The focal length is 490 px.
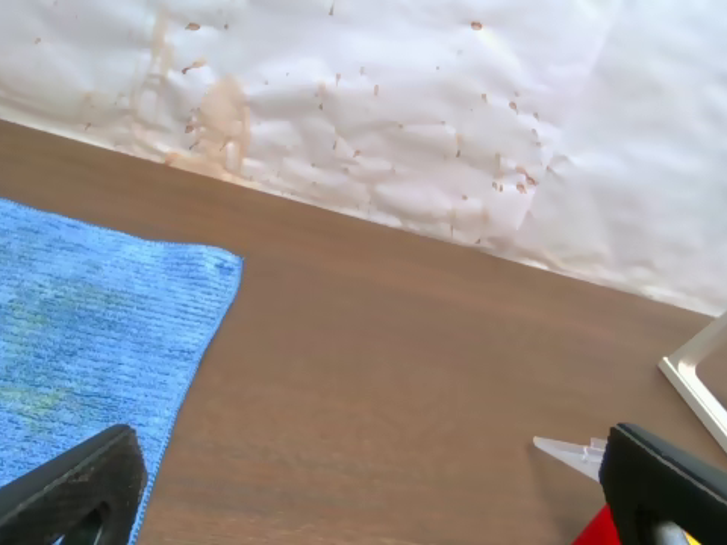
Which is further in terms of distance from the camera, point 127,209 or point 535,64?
point 535,64

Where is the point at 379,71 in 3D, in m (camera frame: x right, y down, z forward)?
(0.018, -0.227, 0.556)

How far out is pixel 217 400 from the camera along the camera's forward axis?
314mm

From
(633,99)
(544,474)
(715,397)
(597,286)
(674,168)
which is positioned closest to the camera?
(544,474)

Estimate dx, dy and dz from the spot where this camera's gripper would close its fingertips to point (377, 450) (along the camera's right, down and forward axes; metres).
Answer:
(0.010, 0.080, 0.223)

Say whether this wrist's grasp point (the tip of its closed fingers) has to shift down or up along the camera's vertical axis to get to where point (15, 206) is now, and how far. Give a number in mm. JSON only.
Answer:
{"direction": "up", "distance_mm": 93}

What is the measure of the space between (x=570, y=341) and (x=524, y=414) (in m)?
0.161

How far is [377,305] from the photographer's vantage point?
1.535 feet

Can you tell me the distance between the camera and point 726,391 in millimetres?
534

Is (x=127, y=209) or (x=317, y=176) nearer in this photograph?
(x=127, y=209)

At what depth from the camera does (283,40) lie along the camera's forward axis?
21.21 inches

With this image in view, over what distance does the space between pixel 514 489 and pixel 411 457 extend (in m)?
0.073

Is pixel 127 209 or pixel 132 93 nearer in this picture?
pixel 127 209

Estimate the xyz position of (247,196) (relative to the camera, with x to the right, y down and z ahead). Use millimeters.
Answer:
(-138, -91, 583)

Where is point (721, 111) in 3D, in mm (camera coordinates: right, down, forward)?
(433, -195, 591)

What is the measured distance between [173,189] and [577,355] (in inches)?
18.37

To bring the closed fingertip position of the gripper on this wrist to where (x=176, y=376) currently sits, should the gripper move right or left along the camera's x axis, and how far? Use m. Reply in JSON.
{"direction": "left", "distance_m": 0.121}

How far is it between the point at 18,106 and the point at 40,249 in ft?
0.942

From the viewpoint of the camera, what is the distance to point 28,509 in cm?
7.0

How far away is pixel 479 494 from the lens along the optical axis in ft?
1.030

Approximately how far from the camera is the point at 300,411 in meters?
0.329

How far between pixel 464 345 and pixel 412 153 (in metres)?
0.259

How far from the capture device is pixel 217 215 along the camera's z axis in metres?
0.520

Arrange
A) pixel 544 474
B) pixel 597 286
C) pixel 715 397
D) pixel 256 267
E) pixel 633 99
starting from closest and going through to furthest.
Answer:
1. pixel 544 474
2. pixel 256 267
3. pixel 715 397
4. pixel 633 99
5. pixel 597 286

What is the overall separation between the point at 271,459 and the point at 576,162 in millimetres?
516

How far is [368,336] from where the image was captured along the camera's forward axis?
42.1cm

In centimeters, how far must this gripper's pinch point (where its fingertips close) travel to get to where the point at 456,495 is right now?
24.3
